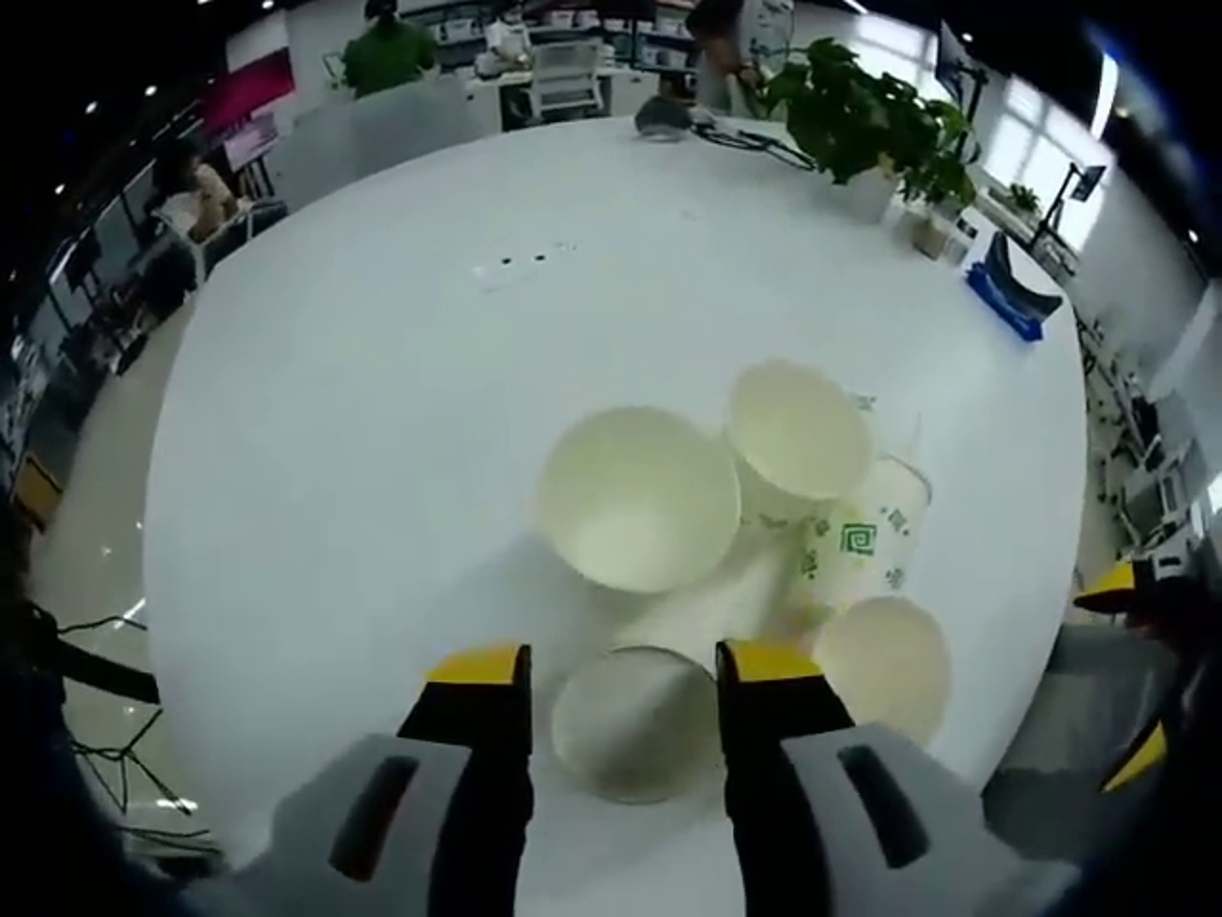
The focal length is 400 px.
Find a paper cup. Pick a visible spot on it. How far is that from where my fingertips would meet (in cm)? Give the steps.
Where the fingertips would meet: at (613, 613), depth ~ 12.4 cm
Paper cup: at (638, 505), depth ~ 14.1 cm
Forward = object depth - fingertip depth = 14.1 - 12.4 = 1.7 cm
Right of the fingertips ~ 0.9 cm
Down from the fingertips ~ -3.4 cm
Total distance = sqrt(forward**2 + right**2 + down**2) = sqrt(1.7**2 + 0.9**2 + (-3.4)**2) = 3.9 cm
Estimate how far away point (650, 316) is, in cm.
31.1
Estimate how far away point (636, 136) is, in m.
0.621
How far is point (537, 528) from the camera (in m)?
0.218
